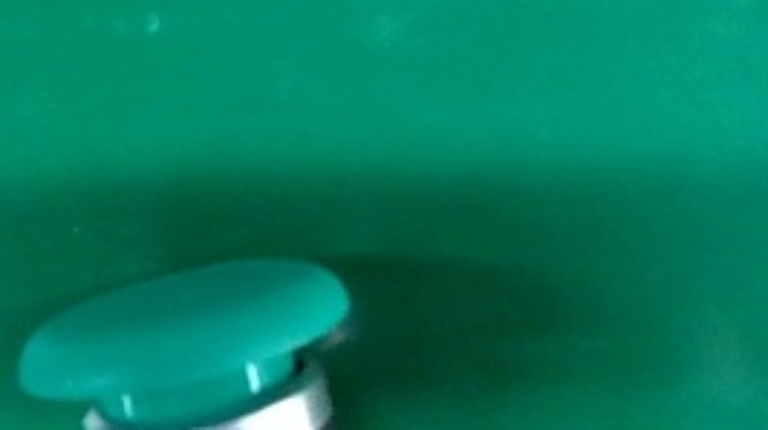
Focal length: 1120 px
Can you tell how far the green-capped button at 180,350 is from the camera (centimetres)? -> 12.7 cm
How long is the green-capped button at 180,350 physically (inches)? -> 1.6 in
